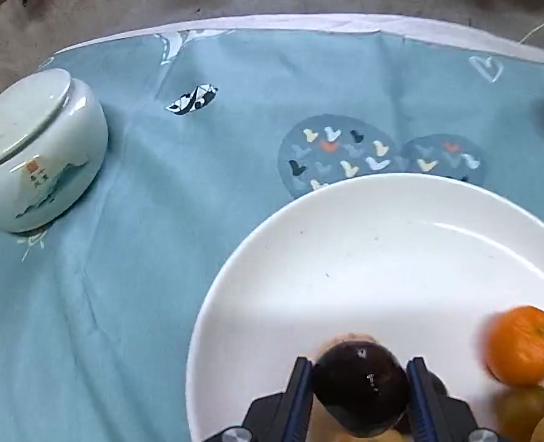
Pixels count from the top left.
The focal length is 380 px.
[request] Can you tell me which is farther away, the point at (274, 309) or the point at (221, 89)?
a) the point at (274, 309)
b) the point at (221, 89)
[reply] b
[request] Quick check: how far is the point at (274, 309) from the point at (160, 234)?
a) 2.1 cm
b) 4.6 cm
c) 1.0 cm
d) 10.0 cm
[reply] d
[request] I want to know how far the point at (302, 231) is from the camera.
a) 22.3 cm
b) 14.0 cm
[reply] a
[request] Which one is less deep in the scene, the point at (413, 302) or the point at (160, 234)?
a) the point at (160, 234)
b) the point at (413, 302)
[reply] b
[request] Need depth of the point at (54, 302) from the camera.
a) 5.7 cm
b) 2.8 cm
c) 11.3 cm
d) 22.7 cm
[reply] d
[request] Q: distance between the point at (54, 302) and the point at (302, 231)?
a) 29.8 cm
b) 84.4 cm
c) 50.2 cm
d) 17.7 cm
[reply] d
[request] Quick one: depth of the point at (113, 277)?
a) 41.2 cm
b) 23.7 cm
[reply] b
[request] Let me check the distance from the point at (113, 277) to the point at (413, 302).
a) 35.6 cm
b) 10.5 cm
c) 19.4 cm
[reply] c
